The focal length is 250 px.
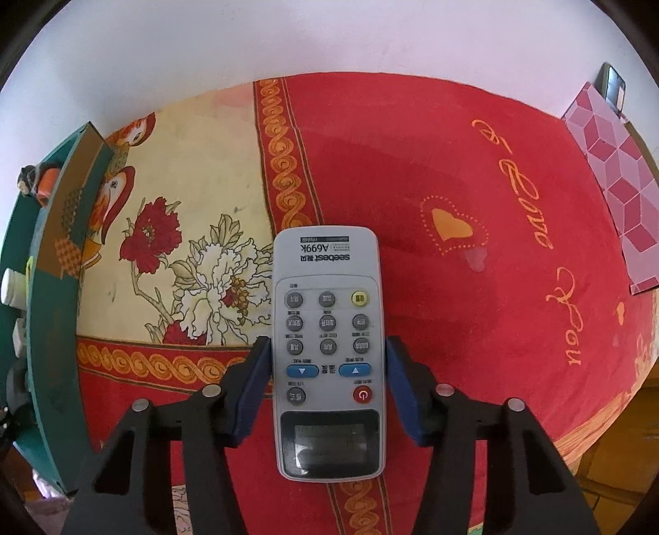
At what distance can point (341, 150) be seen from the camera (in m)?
0.155

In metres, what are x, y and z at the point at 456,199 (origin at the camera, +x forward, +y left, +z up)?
(0.145, -0.083, 0.050)

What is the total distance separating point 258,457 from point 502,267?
18.2cm

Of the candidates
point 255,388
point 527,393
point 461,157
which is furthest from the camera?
point 461,157

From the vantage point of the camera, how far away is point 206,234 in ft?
0.458

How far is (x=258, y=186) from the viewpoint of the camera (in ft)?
0.485

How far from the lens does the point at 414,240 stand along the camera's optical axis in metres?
0.138

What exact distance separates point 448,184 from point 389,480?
0.606 feet

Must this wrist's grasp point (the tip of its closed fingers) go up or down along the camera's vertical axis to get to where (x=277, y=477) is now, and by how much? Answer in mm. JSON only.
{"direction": "down", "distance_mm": 72}

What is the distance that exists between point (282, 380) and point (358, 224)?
91 mm

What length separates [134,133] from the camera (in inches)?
6.77

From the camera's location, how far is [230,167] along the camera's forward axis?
0.153m

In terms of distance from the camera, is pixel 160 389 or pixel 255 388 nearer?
pixel 255 388

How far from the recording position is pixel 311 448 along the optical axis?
0.316ft

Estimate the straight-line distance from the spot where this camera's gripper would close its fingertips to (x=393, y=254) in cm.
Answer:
6.0

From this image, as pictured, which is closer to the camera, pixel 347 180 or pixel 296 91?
pixel 347 180

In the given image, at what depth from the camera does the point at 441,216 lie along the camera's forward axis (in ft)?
0.465

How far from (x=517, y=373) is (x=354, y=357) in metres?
0.108

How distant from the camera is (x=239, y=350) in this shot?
123 millimetres

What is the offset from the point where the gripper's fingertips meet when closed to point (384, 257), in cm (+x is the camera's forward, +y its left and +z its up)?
(0.6, -2.9, 4.7)

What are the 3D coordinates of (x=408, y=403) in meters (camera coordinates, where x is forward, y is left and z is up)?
(0.079, -0.028, -0.045)

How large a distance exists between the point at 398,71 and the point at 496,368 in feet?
0.878

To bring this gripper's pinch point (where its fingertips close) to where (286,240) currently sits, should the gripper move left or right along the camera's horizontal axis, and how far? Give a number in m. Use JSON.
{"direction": "left", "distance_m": 0.022}

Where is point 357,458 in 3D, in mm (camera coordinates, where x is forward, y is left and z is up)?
(95, -13, -84)

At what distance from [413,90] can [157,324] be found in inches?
10.84

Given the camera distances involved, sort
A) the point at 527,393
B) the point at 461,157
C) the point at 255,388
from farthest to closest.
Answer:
the point at 461,157 > the point at 527,393 > the point at 255,388
